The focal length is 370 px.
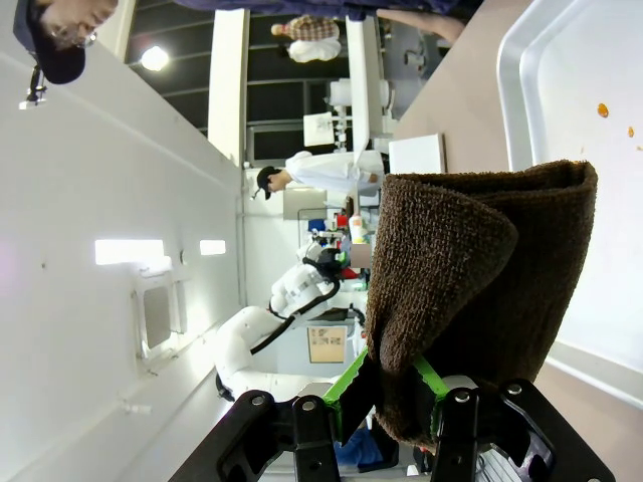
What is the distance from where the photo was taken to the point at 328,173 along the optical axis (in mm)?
2399

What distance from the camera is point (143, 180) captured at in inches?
106.66

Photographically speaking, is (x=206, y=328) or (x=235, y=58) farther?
(x=235, y=58)

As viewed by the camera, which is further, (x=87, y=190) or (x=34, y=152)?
(x=87, y=190)

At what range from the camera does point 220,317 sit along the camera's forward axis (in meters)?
4.526

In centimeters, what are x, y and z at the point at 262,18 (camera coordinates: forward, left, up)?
(480.8, 81.6, 358.5)

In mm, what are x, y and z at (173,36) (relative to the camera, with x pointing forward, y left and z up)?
(4623, 2169, 3278)

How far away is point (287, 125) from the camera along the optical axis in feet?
17.266

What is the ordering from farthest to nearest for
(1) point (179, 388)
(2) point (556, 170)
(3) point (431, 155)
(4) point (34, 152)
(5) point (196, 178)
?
(5) point (196, 178)
(1) point (179, 388)
(4) point (34, 152)
(3) point (431, 155)
(2) point (556, 170)

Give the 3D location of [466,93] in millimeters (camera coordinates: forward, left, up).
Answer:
(519, -242, 254)

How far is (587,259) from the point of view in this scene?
10.64 inches

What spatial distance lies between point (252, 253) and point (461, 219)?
18.290 feet

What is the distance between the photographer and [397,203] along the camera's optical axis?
0.102 metres

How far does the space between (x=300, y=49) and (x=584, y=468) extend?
5125 mm

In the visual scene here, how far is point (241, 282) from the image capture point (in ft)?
18.153

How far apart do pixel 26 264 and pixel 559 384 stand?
2.037 meters

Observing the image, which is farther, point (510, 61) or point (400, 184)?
point (510, 61)

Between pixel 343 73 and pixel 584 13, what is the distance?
545.6cm

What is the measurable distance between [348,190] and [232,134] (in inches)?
120.72

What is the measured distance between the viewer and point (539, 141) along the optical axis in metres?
0.337

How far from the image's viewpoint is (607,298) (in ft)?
0.790

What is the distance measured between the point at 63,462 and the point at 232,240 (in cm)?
405.9

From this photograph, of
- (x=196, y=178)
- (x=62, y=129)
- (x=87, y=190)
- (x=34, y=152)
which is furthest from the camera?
(x=196, y=178)
